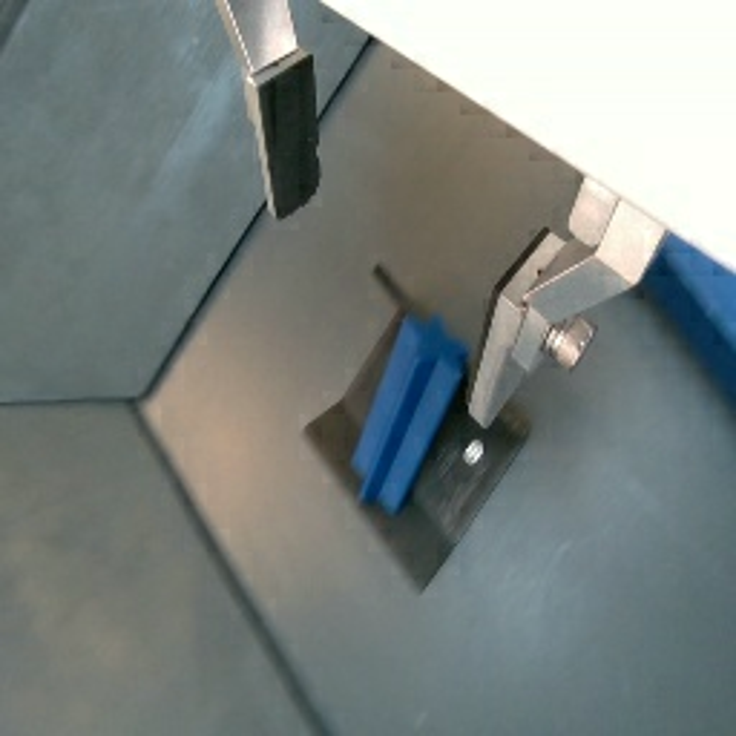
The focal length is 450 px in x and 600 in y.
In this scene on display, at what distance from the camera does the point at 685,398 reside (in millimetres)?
286

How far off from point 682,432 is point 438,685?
20.6 centimetres

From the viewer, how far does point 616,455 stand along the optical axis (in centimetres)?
29.5

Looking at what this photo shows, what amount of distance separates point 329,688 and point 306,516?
0.321ft

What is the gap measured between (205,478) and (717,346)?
0.382 m

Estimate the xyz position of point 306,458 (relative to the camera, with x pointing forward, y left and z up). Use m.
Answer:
(0.369, 0.044, -0.056)

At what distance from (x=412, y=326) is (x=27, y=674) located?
0.318 m

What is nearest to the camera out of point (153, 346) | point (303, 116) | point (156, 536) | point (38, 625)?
point (303, 116)

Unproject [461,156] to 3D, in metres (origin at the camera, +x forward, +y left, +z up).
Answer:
(0.358, -0.081, 0.127)

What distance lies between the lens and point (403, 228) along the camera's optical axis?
0.366 meters

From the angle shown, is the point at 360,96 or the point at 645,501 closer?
the point at 645,501

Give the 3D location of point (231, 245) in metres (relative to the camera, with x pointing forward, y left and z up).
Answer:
(0.411, 0.118, 0.084)

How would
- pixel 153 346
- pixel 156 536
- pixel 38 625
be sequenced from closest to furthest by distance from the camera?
pixel 38 625 < pixel 156 536 < pixel 153 346

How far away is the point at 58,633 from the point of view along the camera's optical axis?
322mm

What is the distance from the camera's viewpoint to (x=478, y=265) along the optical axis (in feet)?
1.121

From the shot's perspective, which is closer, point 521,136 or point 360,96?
point 521,136

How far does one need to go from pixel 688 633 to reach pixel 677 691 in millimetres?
27

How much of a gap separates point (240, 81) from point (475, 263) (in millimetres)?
229

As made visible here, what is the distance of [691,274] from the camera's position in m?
0.250

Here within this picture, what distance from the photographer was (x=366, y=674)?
0.330m

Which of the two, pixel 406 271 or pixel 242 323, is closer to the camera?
pixel 406 271

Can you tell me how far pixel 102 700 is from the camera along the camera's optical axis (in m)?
0.308

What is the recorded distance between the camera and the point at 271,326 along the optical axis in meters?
0.396
